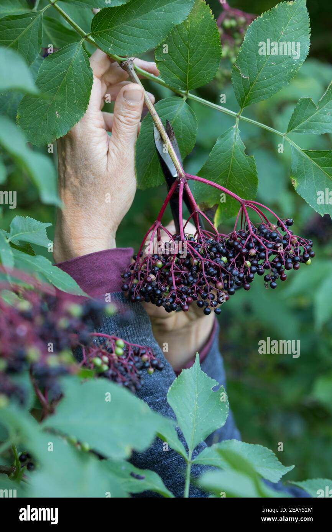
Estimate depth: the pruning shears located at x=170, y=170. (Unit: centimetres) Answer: 76 centimetres
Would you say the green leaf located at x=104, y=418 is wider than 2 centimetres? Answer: yes
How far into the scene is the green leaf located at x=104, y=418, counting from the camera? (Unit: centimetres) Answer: 51 centimetres
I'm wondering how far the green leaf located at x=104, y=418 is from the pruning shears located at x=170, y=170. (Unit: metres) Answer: 0.32 metres
